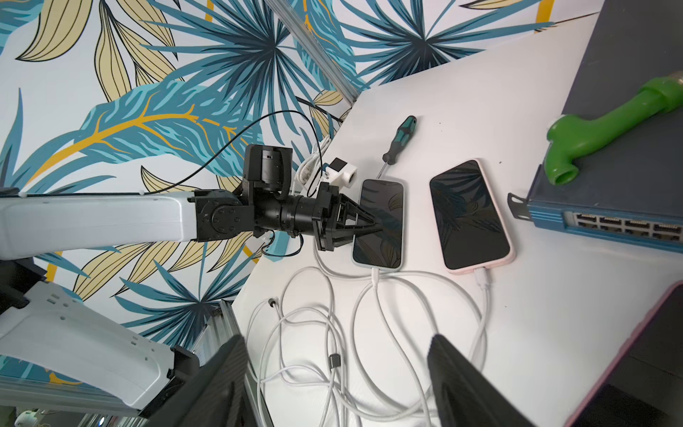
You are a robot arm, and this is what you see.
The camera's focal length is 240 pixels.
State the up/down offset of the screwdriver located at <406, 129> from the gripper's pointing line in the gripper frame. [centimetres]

Approximately 1.2 cm up.

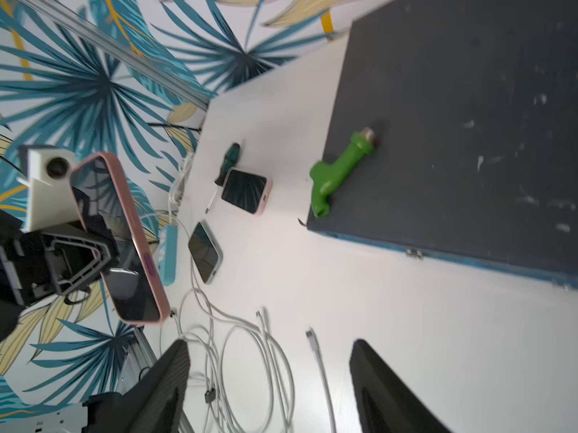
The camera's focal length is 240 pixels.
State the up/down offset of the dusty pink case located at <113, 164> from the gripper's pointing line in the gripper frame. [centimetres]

Approximately 2.7 cm up.

